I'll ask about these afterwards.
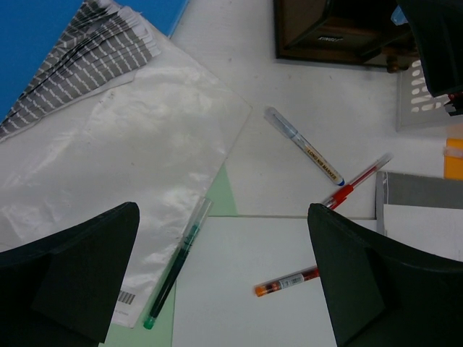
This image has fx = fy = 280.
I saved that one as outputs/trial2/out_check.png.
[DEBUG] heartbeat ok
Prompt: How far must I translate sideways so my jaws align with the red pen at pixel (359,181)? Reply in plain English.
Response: I'd say 16.9cm right.

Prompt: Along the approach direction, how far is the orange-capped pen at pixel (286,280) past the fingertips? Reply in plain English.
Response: Something like 3.3cm.

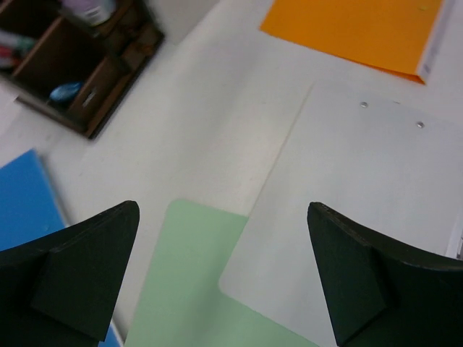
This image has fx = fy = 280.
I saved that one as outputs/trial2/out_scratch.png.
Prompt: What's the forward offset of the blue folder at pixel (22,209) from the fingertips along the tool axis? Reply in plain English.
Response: Approx. 11.7cm.

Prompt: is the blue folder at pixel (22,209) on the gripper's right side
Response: No.

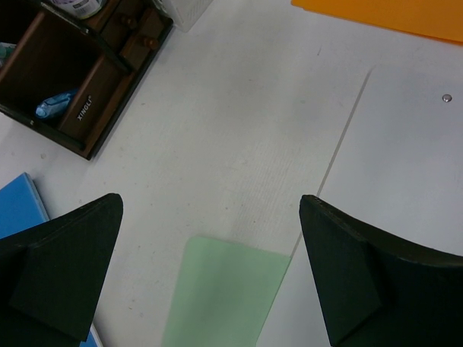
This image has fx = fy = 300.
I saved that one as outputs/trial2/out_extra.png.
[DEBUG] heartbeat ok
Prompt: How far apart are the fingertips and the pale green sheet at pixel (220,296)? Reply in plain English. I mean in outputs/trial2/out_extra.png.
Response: Around 16.7cm to the pale green sheet at pixel (220,296).

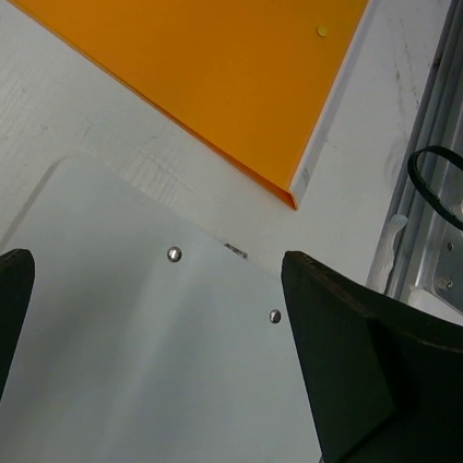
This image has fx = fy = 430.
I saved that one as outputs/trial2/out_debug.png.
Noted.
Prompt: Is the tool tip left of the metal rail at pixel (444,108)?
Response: Yes.

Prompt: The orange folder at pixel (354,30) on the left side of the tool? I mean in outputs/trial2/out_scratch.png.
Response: No.

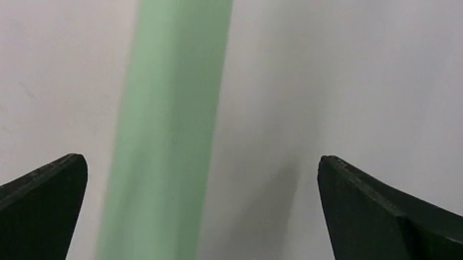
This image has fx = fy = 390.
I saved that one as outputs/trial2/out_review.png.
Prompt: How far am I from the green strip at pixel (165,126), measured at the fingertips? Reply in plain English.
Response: About 9.2cm straight-line.

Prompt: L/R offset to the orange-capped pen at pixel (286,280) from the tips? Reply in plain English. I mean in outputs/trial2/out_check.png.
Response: That's 6.7cm right.

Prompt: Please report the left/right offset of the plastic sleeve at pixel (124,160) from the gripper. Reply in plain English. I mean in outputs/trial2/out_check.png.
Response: Roughly 9.3cm left.

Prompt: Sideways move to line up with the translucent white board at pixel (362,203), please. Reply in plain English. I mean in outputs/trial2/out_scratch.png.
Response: Estimate: 16.0cm right.

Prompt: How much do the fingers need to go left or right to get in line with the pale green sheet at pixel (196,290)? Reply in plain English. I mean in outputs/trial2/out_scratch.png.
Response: Best guess: 3.7cm left.

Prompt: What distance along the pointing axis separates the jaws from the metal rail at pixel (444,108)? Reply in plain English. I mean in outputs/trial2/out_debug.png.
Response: 20.7cm or so.

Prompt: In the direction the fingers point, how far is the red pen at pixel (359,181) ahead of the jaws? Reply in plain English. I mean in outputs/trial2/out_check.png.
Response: 14.5cm from the fingertips.

